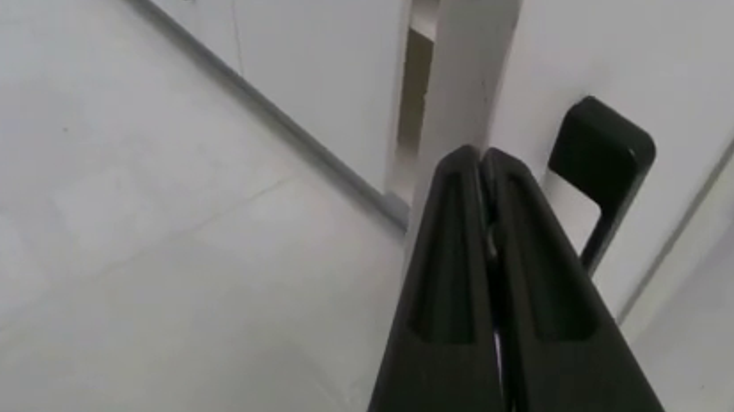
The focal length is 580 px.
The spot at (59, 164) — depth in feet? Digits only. 3.6
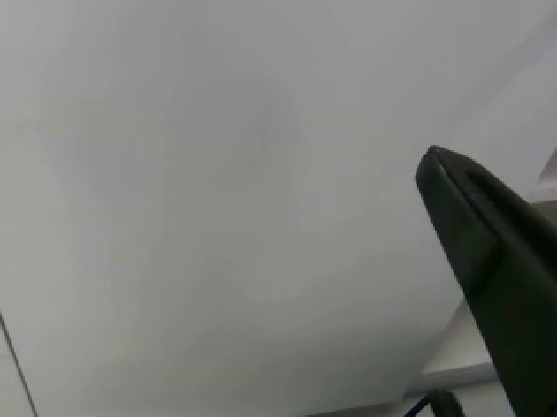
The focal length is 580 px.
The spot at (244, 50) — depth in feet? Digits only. 1.0
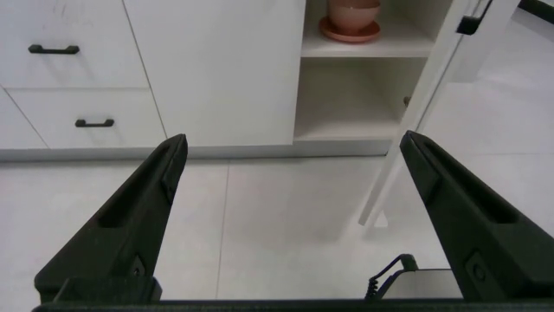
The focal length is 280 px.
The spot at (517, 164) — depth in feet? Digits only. 3.5
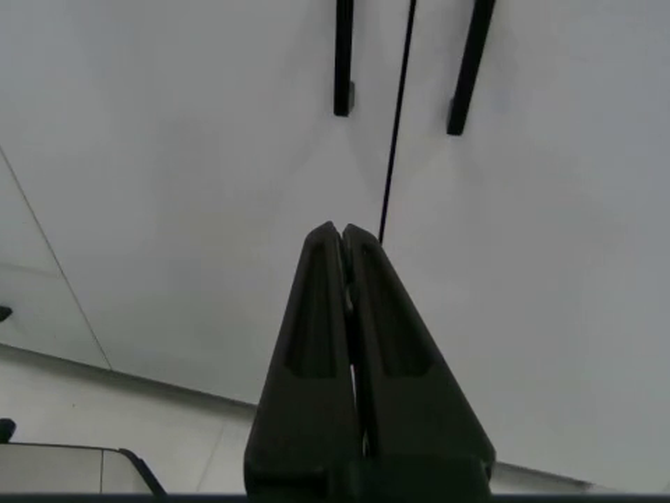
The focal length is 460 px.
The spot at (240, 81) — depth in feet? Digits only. 1.1
